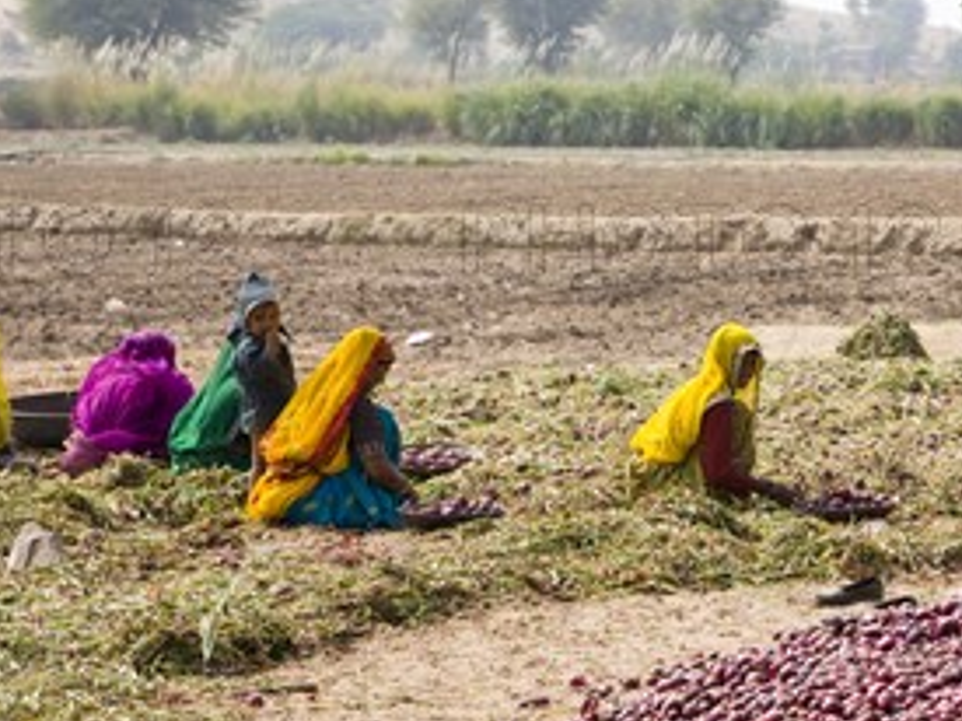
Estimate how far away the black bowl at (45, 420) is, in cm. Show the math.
Edges: (10, 420), (71, 420)
True size ≈ 31.3 cm
Size in the image = 71 − 10 = 61 px
Focal length ≈ 2450 px
Distance from the camera = focal length × true size / size in the image = 2450 × 31.3 / 61 = 1257.1 cm
